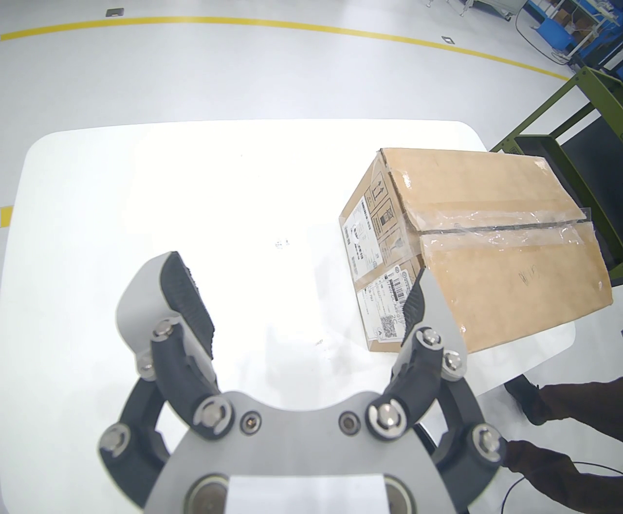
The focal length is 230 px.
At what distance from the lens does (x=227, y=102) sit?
50.38 inches

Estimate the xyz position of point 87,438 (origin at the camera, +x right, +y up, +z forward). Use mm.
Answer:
(-262, -220, 256)

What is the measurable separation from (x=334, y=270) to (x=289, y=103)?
1.374 metres

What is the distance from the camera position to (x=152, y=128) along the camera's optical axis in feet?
1.381

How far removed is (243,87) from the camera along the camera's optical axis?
4.423 feet

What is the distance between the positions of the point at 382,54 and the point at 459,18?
190.2cm

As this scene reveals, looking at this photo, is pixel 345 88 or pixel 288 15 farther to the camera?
pixel 288 15

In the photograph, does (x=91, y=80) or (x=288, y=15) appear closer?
(x=91, y=80)

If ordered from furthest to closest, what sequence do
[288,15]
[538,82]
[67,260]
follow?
[538,82] > [288,15] > [67,260]

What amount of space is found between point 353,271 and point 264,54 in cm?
181.1

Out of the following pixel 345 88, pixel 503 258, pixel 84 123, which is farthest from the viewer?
pixel 345 88

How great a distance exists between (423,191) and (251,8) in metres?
2.406

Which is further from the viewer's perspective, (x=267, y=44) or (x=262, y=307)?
(x=267, y=44)

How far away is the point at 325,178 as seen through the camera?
1.496 feet

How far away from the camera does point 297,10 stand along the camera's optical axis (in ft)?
5.841

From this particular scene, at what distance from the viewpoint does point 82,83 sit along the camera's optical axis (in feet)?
3.745

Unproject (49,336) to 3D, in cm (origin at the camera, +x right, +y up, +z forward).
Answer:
(-33.6, -10.3, 28.4)

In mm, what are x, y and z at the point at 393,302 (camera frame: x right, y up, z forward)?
(110, -52, 279)

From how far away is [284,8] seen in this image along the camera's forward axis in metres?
1.758

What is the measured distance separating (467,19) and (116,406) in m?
4.498

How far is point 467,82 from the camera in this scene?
191.5cm

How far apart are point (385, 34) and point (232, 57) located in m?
1.457

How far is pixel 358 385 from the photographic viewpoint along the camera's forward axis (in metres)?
0.337
